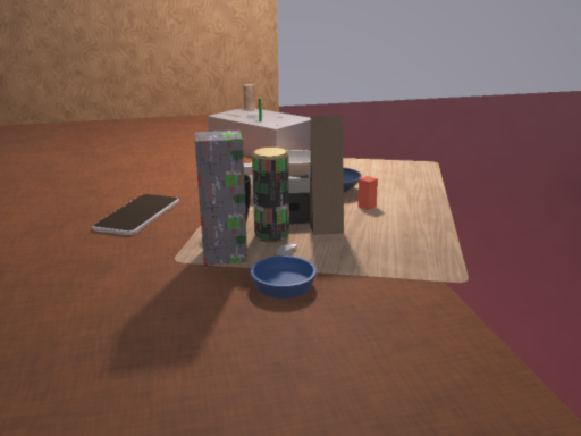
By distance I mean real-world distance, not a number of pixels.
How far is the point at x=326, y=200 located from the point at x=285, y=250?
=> 11.4 cm
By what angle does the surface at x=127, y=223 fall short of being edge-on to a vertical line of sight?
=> 90 degrees
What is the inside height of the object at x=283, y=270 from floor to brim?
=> 1.6 cm
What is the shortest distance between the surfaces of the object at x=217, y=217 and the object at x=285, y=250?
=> 4.2 cm
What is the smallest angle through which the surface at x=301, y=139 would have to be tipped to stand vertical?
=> 0 degrees
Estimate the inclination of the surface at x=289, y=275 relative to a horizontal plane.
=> 1 degree
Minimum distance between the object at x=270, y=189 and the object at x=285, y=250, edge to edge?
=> 2.1 cm
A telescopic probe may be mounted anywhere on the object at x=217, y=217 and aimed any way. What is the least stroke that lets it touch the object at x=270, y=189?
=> 2.6 cm
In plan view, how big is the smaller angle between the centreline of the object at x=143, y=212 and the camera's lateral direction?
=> 73 degrees
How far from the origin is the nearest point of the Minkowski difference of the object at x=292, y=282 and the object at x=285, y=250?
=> 3.7 cm
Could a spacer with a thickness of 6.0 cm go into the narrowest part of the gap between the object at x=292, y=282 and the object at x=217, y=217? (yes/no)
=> No
